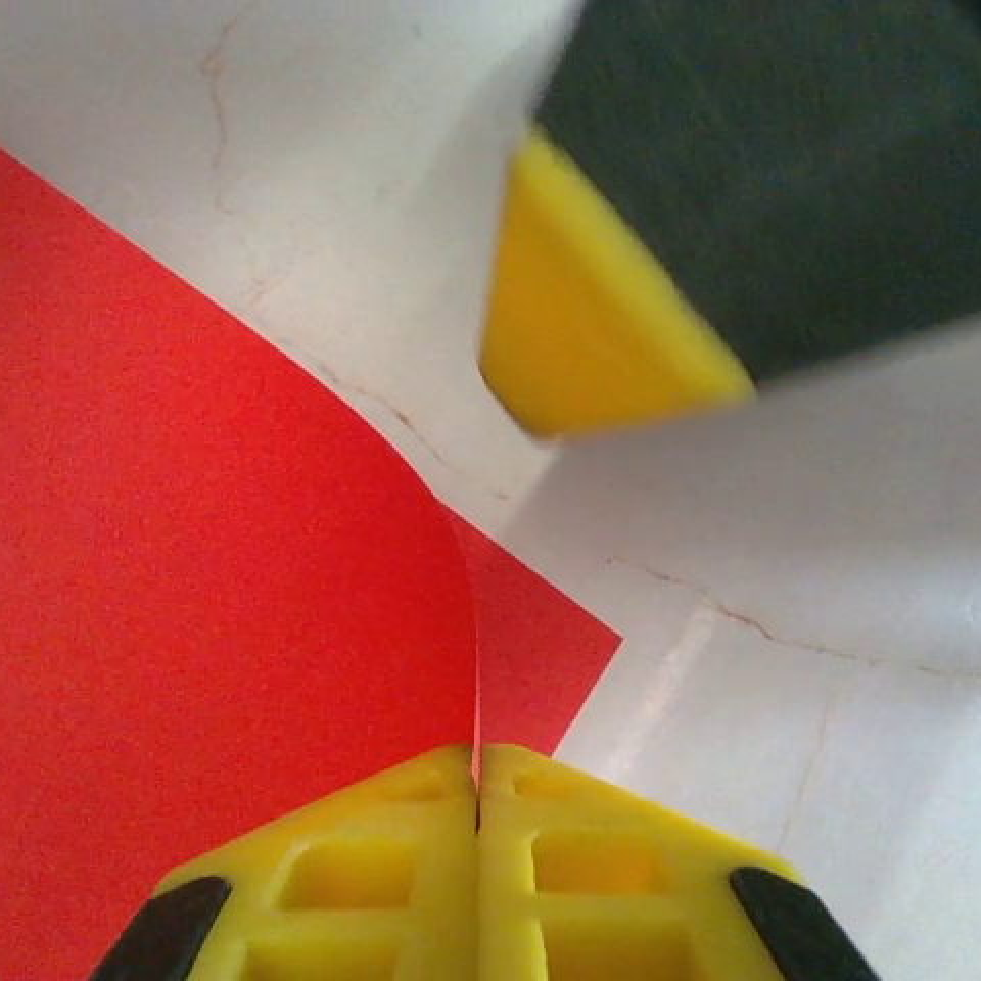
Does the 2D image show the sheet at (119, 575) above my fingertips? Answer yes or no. yes
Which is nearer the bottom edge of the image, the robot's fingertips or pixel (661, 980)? pixel (661, 980)
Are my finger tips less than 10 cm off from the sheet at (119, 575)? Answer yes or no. yes
